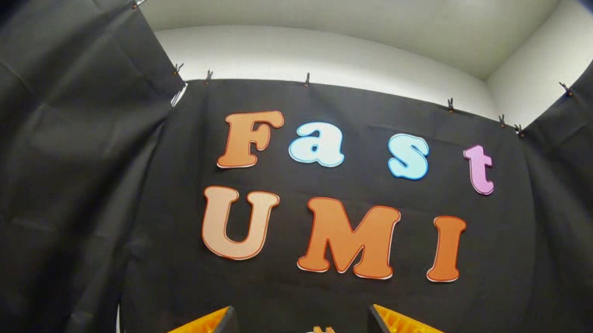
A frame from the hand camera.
[request] Give me the depth of point 462,92. Reply in plain English.
[reply] Close to 209.1 cm.
[request] Order point 326,165 and point 297,110 by distance to the camera: which is closest? Reply in plain English.
[reply] Point 326,165 is closer.
[request] how much farther is point 231,87 compared to point 177,264
Reply in plain English.
[reply] 48.8 cm farther.
[request] Depth estimate for point 204,250, please. Reply in plain English.
[reply] The camera is 86.2 cm from point 204,250.
